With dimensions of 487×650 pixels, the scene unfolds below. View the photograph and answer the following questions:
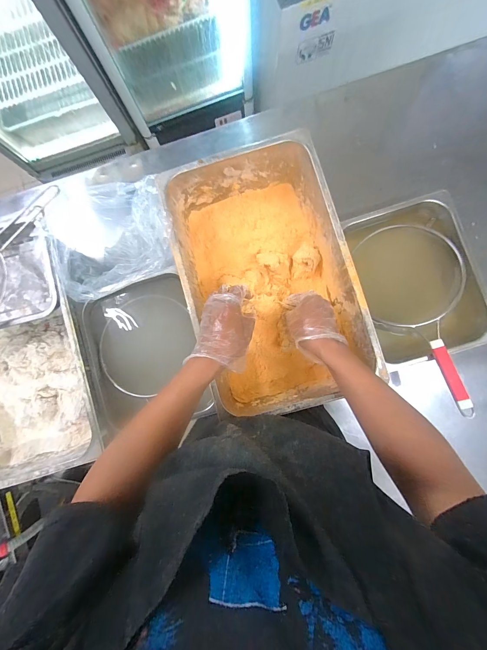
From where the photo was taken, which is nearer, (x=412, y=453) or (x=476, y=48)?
(x=412, y=453)

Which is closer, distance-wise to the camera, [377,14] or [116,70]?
[116,70]

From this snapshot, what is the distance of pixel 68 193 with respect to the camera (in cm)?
82.4

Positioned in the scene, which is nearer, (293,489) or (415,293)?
(293,489)

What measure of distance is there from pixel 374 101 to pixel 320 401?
76.0 centimetres

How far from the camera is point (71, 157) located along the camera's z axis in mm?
1291

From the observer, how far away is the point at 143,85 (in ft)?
3.533

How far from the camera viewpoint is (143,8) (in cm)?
88.5

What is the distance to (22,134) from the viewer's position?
3.812ft

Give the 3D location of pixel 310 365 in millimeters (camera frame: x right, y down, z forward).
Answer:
(155, 94, 636)

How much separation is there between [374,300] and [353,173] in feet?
1.130

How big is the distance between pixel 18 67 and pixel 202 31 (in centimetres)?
70.3

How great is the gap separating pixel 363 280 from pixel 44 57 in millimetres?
1398

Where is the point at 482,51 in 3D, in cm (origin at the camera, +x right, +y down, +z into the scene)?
(59.6, -68.1, 68.5)

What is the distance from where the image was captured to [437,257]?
1.889 feet

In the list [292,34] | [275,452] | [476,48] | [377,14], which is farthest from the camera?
[377,14]

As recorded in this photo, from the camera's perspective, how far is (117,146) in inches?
50.49

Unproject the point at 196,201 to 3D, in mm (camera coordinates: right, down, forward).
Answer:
(-110, -289, 645)

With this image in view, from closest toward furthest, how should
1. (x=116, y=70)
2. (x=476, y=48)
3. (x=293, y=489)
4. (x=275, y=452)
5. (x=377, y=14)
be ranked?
(x=293, y=489), (x=275, y=452), (x=476, y=48), (x=116, y=70), (x=377, y=14)

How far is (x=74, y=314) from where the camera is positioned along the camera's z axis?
0.577 m

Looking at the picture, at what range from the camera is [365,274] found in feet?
2.345

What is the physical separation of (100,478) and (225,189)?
1.987 ft

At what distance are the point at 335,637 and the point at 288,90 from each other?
1395mm
